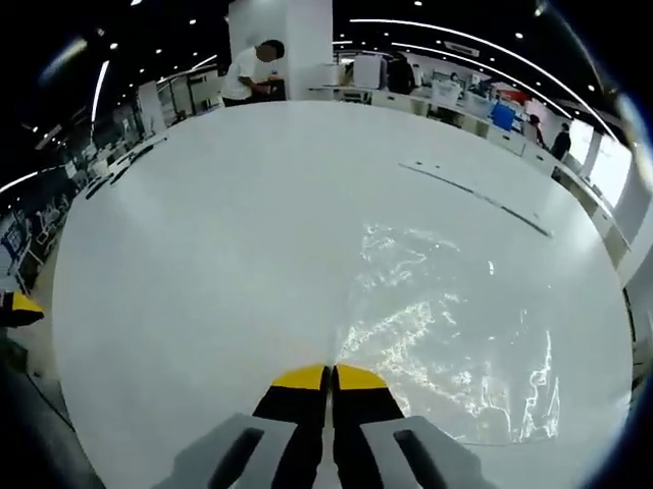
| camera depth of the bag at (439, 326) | 14.4 centimetres |
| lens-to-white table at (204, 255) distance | 19.3 centimetres |
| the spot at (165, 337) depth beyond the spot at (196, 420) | 3.8 centimetres |
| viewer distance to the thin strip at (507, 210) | 26.0 centimetres |
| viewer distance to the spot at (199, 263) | 18.6 centimetres |
